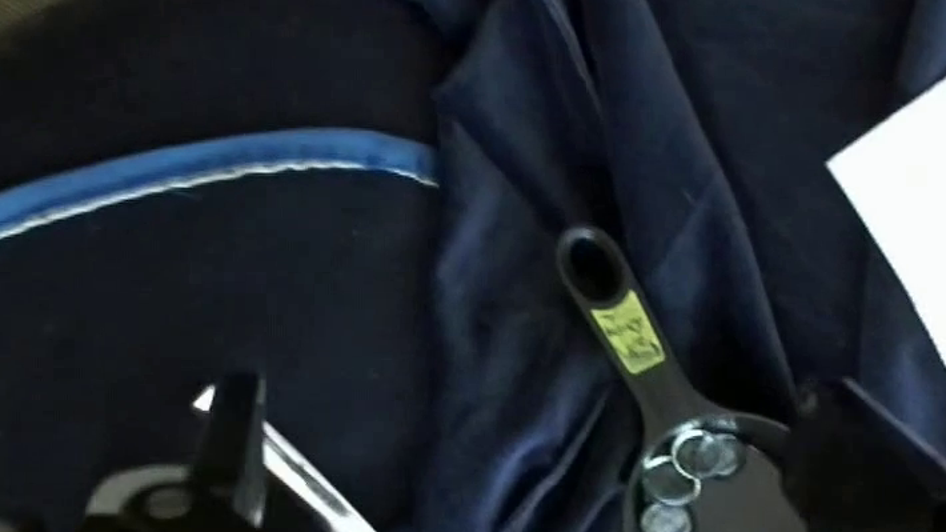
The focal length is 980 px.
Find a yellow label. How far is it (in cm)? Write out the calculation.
Location: (624, 319)
Edges: (614, 305), (648, 370)
Apparent span = √((648 - 614)² + (370 - 305)²) = 73 px
Actual span ≈ 2.6 cm
Distance from the camera = focal length × actual span / apparent span = 980 × 2.6 / 73 = 34.9 cm
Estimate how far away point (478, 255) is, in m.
0.37
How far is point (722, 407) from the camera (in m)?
0.35
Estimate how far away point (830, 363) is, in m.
0.35
